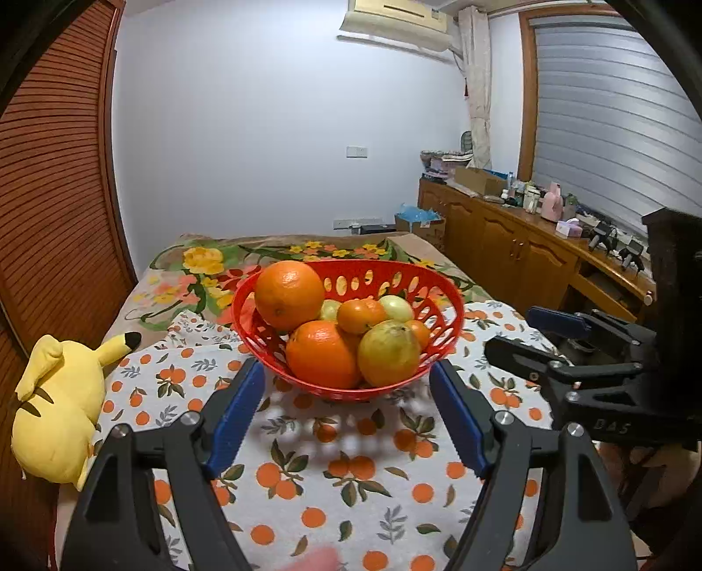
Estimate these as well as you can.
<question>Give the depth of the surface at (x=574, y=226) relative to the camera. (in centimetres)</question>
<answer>102.6 cm</answer>
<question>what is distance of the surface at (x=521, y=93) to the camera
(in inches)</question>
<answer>49.7 in</answer>
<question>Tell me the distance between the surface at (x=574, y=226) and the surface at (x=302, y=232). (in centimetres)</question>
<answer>195.8 cm</answer>
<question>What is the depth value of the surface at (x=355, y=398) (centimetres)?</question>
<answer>21.6 cm</answer>
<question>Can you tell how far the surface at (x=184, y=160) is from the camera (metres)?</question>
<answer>1.564 m</answer>
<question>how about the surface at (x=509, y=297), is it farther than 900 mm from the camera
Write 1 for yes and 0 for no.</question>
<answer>1</answer>
